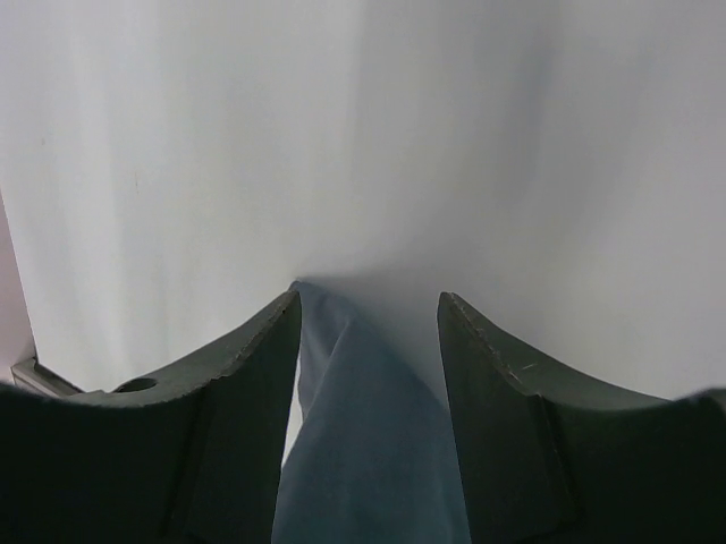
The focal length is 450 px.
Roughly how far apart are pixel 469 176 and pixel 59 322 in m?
0.513

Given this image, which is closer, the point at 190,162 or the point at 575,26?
the point at 575,26

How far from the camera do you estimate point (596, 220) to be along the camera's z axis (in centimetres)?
24.8

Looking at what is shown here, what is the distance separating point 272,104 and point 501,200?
18.0 centimetres

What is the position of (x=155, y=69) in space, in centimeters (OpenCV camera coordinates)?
(-17.3, -18.0, 36.5)

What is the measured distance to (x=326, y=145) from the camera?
1.021ft

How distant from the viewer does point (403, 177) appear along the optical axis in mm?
292

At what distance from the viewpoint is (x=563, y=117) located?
0.796ft

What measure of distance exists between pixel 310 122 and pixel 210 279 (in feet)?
0.557

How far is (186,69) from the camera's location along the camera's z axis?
0.350 m

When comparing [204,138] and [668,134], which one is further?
[204,138]

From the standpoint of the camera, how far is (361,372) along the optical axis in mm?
315

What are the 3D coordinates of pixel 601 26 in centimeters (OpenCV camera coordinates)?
(12.5, -13.5, 22.5)

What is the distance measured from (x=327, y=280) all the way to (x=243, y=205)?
0.094 m

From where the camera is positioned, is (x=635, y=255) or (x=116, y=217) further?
(x=116, y=217)

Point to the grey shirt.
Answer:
(369,453)

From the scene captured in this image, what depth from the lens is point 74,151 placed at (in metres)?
0.438

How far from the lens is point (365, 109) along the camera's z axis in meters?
0.292
